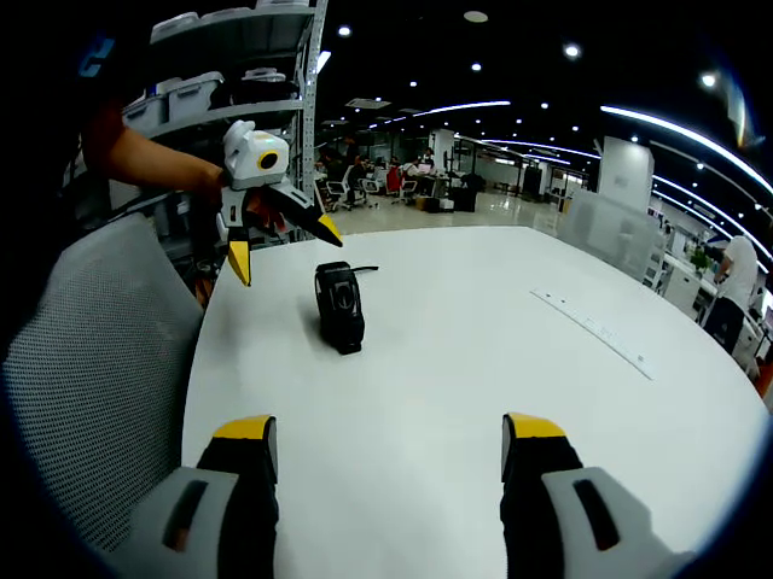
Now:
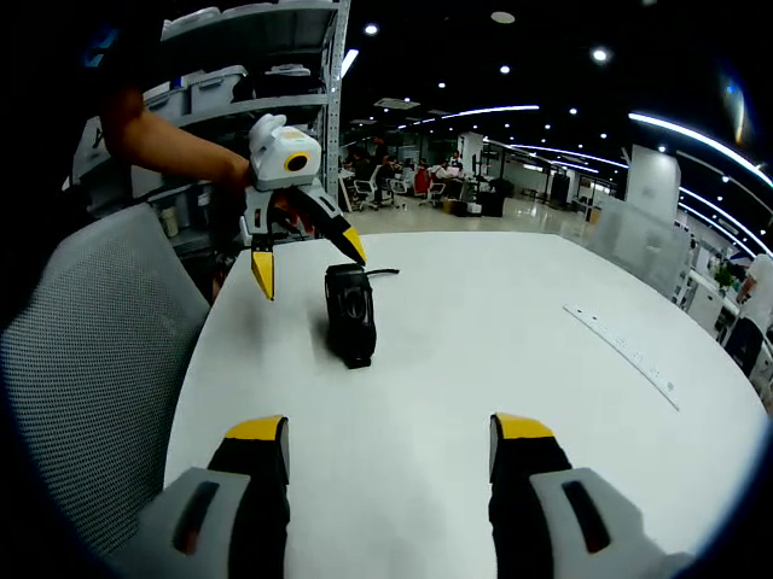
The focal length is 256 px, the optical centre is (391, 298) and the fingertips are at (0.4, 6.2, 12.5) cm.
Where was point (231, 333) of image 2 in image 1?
[226, 335]
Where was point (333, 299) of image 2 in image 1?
[325, 293]
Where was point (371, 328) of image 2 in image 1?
[359, 317]
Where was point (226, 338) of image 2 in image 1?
[222, 340]
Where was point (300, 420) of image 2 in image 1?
[293, 417]
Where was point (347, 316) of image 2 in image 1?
[338, 307]
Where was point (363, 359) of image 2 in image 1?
[355, 344]
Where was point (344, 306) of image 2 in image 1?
[335, 299]
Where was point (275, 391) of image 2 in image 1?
[273, 386]
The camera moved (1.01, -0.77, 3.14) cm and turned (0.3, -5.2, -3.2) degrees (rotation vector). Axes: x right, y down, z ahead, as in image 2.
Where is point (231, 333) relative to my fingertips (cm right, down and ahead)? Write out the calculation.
Same point in image 1: (226, 335)
Lens distortion: large, but it mostly cancels out here
Corrected for the turn = (226, 335) rotated by (-0.3, 5.2, 3.2) degrees = (255, 326)
Shift in x = 255 − 231 = 24 px
Pixels from centre = 255 − 391 = -136 px
Depth = (focal length × move right − pixels from centre × move ahead) ÷ shift = (256 × 1.01 − (-136) × 3.14) ÷ 24 = (258.56 − (-427.04)) ÷ 24 = 685.6 ÷ 24 = 28.6 cm
Right of the camera ≈ -21.1 cm
Down from the camera ≈ 4.6 cm
Offset = (right, down, depth) − fingertips = (-21.1, 4.6, 28.6) − (0.4, 6.2, 12.5) = (-21.5, -1.6, 16.1) cm
Between the fingers? no
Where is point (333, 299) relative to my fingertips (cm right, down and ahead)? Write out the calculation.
Same point in image 1: (325, 293)
Lens distortion: too large to triangulate
Depth ≈ 25.1 cm
Right of the camera = (x − centre x) × depth ÷ focal length = (333 − 391) × 25.1 ÷ 256 = -5.7 cm
Down from the camera = (y − centre y) × depth ÷ focal length = (299 − 298) × 25.1 ÷ 256 = 0.1 cm
Offset = (right, down, depth) − fingertips = (-5.7, 0.1, 25.1) − (0.4, 6.2, 12.5) = (-6.1, -6.1, 12.6) cm
Between the fingers? no
